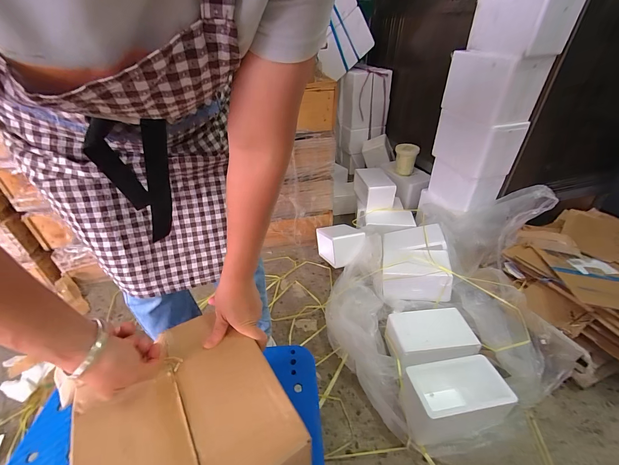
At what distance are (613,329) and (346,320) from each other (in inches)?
28.01

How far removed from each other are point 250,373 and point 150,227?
307mm

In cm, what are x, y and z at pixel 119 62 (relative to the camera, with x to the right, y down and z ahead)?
(-13.9, -12.4, 20.7)

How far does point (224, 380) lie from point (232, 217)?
23.5 centimetres

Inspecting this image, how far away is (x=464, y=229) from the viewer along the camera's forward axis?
1094 millimetres

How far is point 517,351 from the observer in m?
0.742

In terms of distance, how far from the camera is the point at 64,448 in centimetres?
52.5

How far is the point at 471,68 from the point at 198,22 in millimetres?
1096

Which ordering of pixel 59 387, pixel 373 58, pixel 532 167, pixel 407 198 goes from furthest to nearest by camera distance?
1. pixel 373 58
2. pixel 407 198
3. pixel 532 167
4. pixel 59 387

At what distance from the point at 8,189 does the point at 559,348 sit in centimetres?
165.4

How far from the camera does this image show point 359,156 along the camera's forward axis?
1.811 m

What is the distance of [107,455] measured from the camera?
0.331 meters

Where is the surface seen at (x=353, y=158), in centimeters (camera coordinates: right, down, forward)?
(28.6, -47.6, 182.9)

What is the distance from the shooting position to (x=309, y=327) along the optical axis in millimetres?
969

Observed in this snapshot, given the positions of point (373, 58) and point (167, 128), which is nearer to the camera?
point (167, 128)

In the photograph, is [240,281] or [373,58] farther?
[373,58]

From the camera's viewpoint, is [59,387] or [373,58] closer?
[59,387]

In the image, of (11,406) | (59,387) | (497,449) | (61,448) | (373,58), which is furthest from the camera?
(373,58)

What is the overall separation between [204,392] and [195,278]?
0.224m

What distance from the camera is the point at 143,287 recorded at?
522 millimetres

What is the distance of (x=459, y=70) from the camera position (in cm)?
103.5

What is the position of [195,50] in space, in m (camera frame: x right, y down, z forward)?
(-0.091, -0.145, 0.226)

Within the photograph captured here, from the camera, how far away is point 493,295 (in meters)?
0.886
